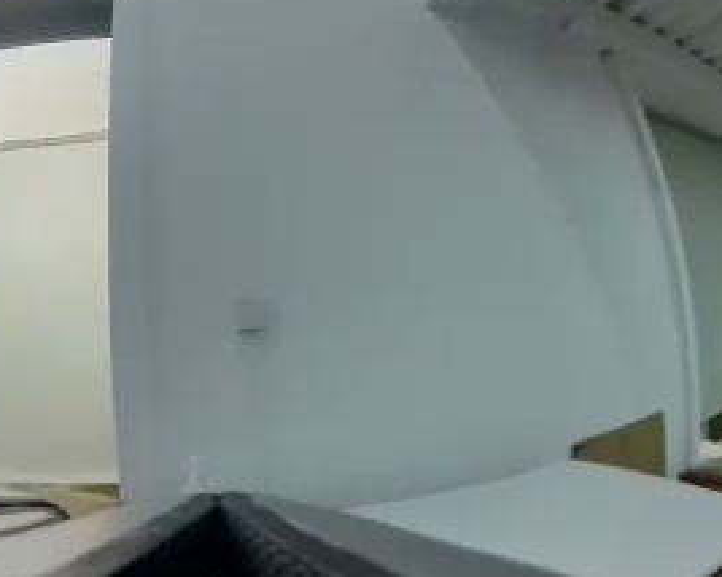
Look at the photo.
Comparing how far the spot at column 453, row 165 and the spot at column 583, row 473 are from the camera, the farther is the spot at column 453, row 165.
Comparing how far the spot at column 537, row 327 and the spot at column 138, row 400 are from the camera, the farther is the spot at column 537, row 327.
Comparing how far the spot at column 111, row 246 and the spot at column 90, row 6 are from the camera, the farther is the spot at column 90, row 6.
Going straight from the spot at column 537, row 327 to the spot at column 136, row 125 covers 139.8 cm.
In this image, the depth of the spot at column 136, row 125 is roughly 94.5 cm.
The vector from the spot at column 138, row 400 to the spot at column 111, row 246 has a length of 39.7 cm.
